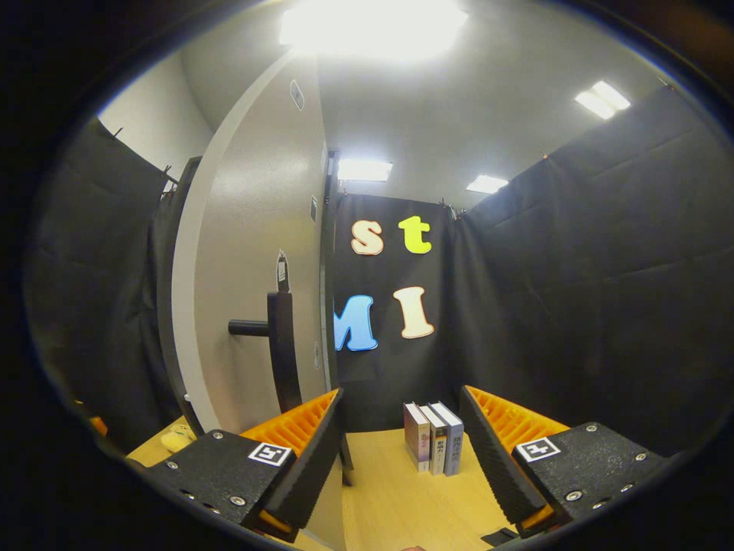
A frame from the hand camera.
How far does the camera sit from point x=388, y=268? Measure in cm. roughly 127.0 centimeters
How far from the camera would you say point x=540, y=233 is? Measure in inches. roughly 30.0 inches
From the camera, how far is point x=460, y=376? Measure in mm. roughly 1010 millimeters
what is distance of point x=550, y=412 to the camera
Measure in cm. roughly 57.0 centimeters
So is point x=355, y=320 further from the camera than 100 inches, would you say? no
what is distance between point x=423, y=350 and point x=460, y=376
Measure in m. roughly 0.233 meters
